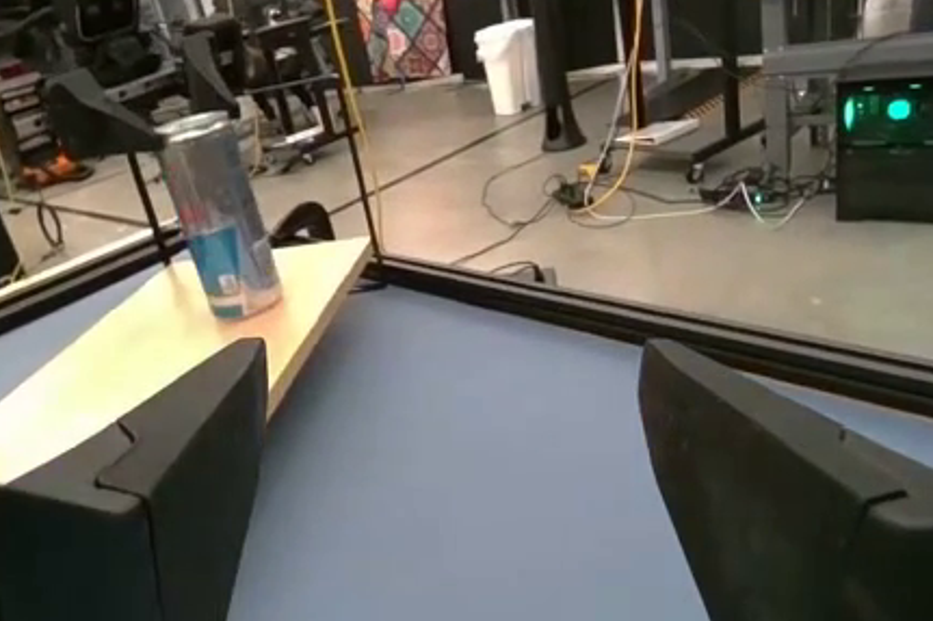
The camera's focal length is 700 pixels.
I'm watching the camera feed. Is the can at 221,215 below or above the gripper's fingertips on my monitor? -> above
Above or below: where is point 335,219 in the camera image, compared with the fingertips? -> above
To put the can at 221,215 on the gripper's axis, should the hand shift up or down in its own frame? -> down
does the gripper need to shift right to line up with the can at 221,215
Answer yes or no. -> no
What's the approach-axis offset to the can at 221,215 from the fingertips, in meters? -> roughly 0.334 m
